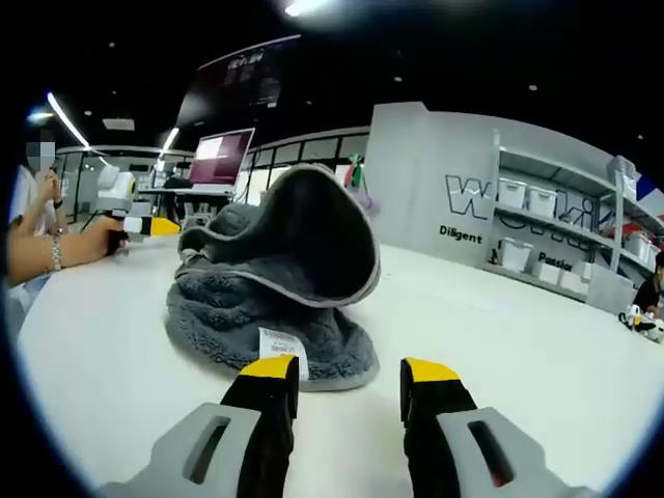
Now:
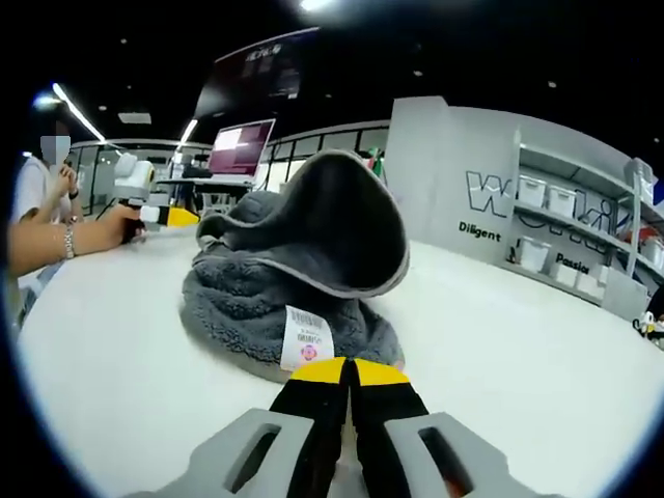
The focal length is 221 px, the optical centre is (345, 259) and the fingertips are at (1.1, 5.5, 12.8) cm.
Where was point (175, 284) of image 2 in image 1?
[159, 297]
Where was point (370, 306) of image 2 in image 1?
[345, 314]
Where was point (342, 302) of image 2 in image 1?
[317, 311]
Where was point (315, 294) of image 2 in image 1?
[291, 304]
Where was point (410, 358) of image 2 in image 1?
[385, 362]
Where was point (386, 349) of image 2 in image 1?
[362, 353]
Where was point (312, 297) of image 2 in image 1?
[287, 307]
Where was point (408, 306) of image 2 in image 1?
[384, 312]
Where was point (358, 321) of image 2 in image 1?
[332, 329]
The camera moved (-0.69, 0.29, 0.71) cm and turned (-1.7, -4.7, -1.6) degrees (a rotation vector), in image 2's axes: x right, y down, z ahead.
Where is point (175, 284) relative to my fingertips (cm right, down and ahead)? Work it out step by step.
Same point in image 1: (159, 297)
Lens distortion: too large to triangulate
Depth by eye ≈ 17.2 cm
Right of the camera ≈ -17.2 cm
Down from the camera ≈ 2.5 cm
Offset = (right, down, depth) - fingertips = (-17.2, 2.5, 17.2) - (1.1, 5.5, 12.8) = (-18.3, -3.0, 4.4) cm
If I closed now, would that point be between the fingertips? no
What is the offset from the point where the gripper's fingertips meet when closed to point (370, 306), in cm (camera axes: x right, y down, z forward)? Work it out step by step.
Same point in image 1: (345, 314)
Lens distortion: small
Corrected for the turn = (345, 314) rotated by (1.7, 4.7, 1.6) degrees = (362, 307)
Disparity in x = 362 - 370 = -8 px, too small to triangulate
Depth by eye ≈ 22.5 cm
Right of the camera = (x - centre x) * depth / focal length = (370 - 345) * 22.5 / 221 = 2.5 cm
Down from the camera = (y - centre y) * depth / focal length = (306 - 259) * 22.5 / 221 = 4.8 cm
Offset = (right, down, depth) - fingertips = (2.5, 4.8, 22.5) - (1.1, 5.5, 12.8) = (1.4, -0.7, 9.7) cm
If I closed now, would that point be between the fingertips? no
